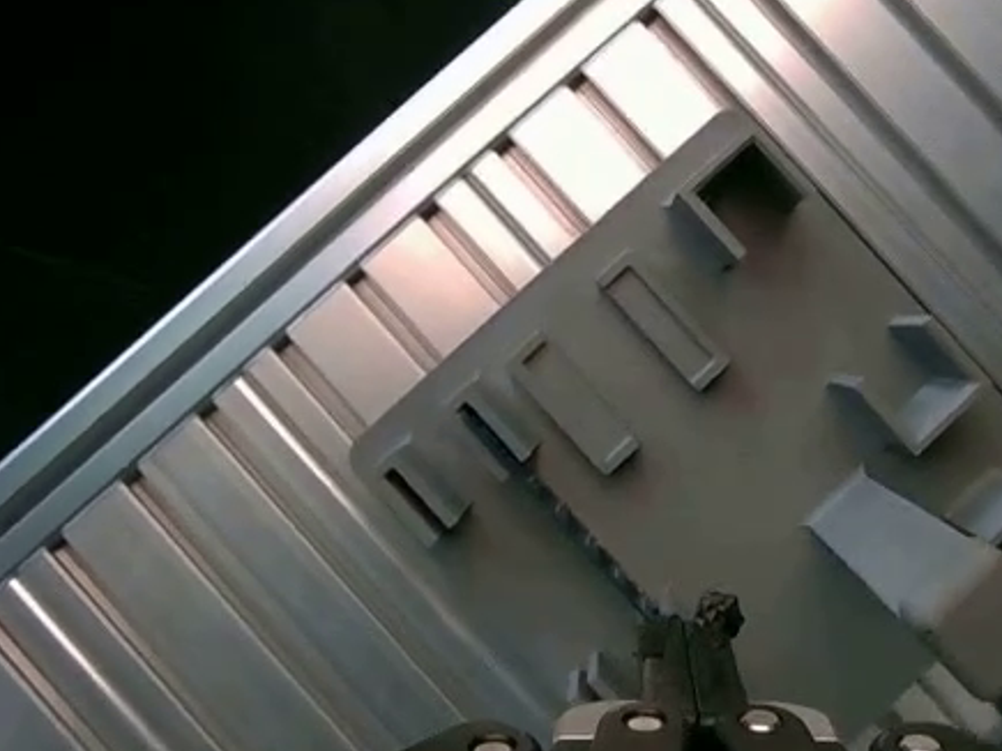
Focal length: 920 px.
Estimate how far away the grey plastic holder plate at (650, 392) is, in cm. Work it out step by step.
Physical span ≈ 21.8 cm
Opposite edges: (539, 278), (908, 686)
Span in pixels = sqrt((908 - 539)^2 + (686 - 278)^2) = 550 px
Depth = focal length * physical span / span in pixels = 920 * 21.8 / 550 = 36.5 cm
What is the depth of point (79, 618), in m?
0.360
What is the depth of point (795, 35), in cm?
37.5
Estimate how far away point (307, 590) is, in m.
0.360
